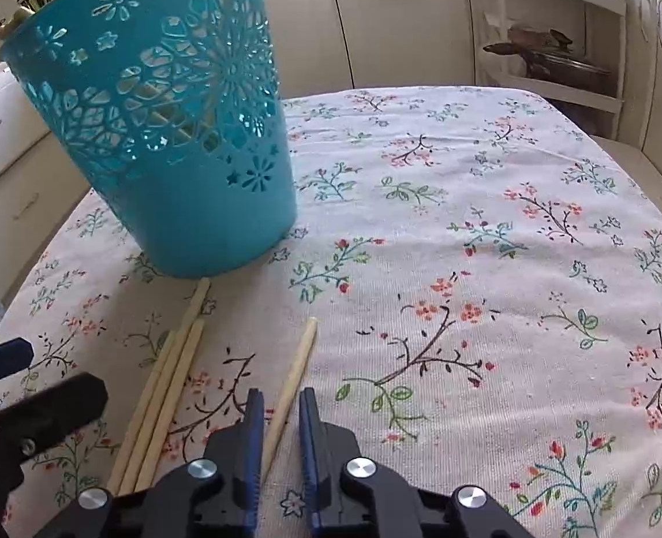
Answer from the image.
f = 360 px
farther from camera (pixel [121, 235] vs pixel [503, 94]): pixel [503, 94]
pixel [280, 140] or pixel [65, 494] in front: pixel [65, 494]
pixel [397, 377] z-depth: 12.7 centimeters
foreground pick, pixel [182, 456] vs pixel [431, 255]: pixel [182, 456]
